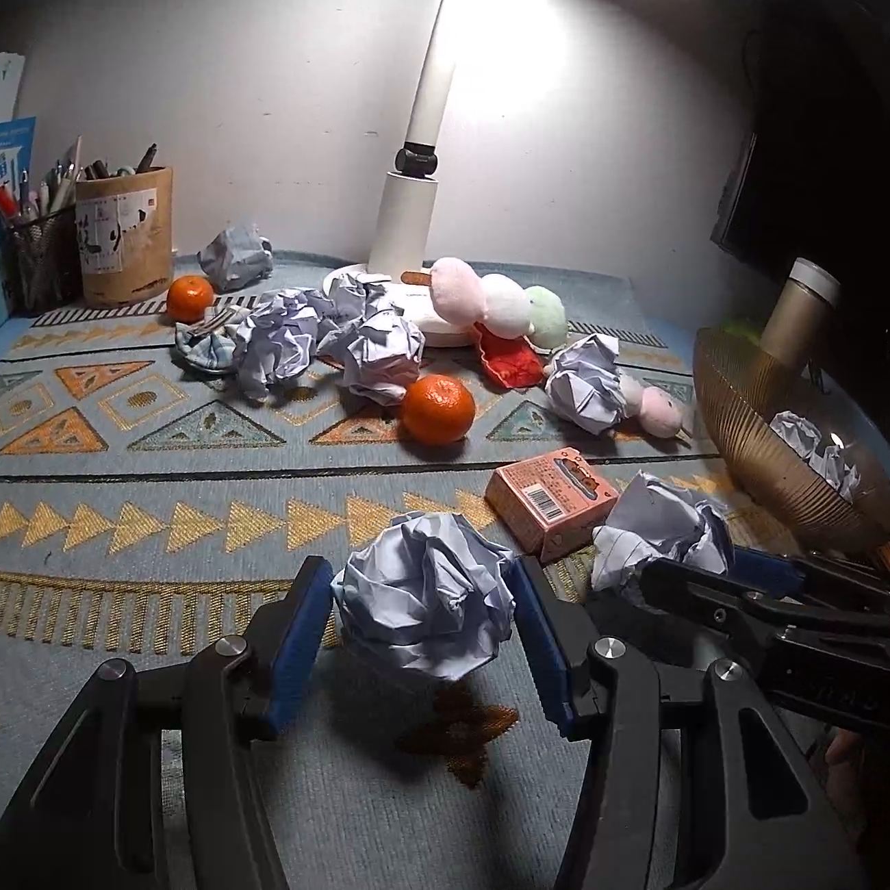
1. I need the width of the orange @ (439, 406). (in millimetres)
37
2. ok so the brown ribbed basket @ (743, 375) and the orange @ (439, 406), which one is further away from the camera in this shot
brown ribbed basket
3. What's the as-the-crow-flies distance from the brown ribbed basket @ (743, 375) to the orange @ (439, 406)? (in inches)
14.7
